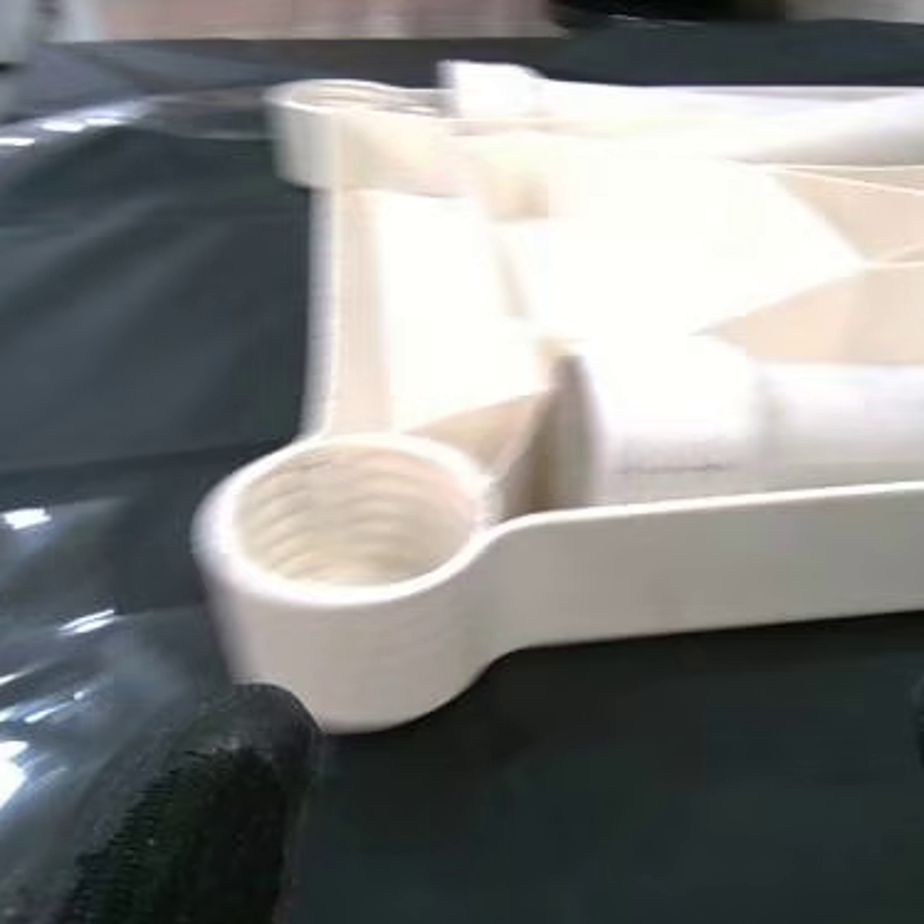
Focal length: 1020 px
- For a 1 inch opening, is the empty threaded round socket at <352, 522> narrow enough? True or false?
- False
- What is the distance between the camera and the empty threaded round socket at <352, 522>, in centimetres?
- Around 20.6 centimetres
